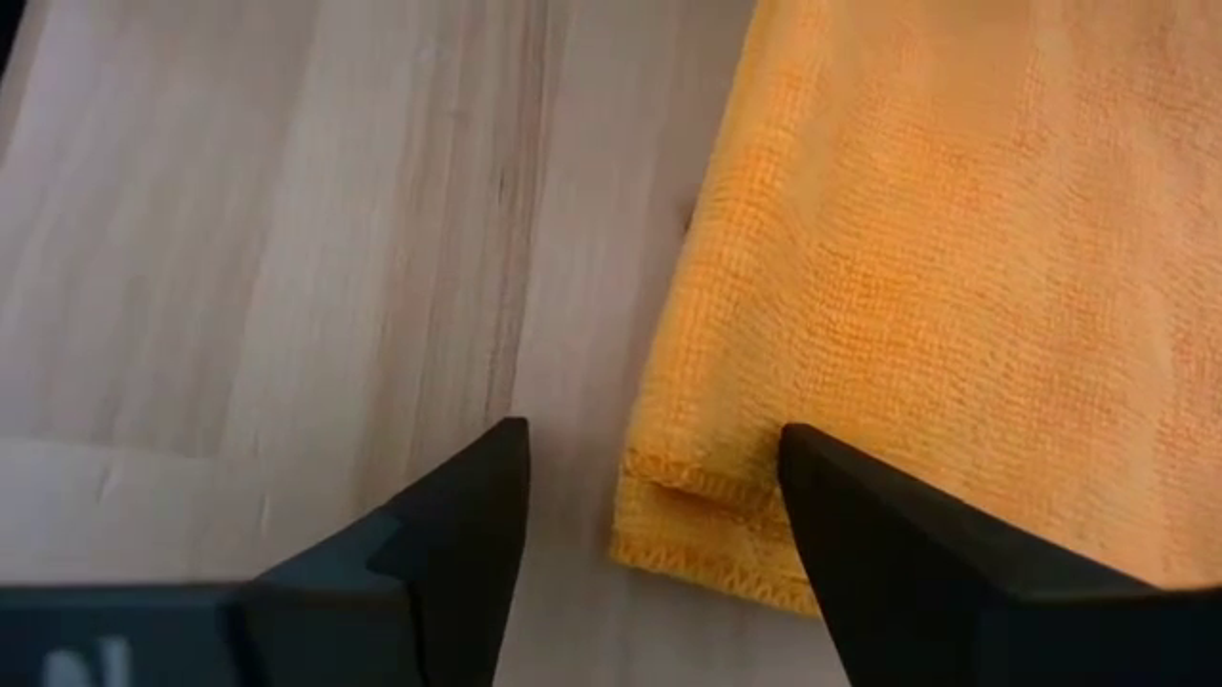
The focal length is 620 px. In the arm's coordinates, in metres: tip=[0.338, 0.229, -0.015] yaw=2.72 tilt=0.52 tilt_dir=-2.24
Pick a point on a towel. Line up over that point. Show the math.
Towel: pixel (948, 287)
Going straight down, the gripper lands at: (671, 450)
Gap right in the picture ~ 0.058 m
Gap up in the picture ~ 0.032 m
Picture right, in the arm's axes = (cos(yaw), sin(yaw)) = (cos(2.72), sin(2.72)) = (-0.912, 0.409)
Picture up, in the arm's axes = (-sin(yaw), cos(yaw)) = (-0.409, -0.912)
Move = gap right * picture right + gap up * picture up = 0.058 * (-0.912, 0.409) + 0.032 * (-0.409, -0.912) = (-0.066, -0.005) m
Target = tip + move = (0.338, 0.229) + (-0.066, -0.005) = (0.272, 0.224) m
Length of the move = sqrt((-0.066)**2 + (-0.005)**2) = 0.066 m
Lined up before moving (within 0.02 m)? 0.066 >= 0.02, so no
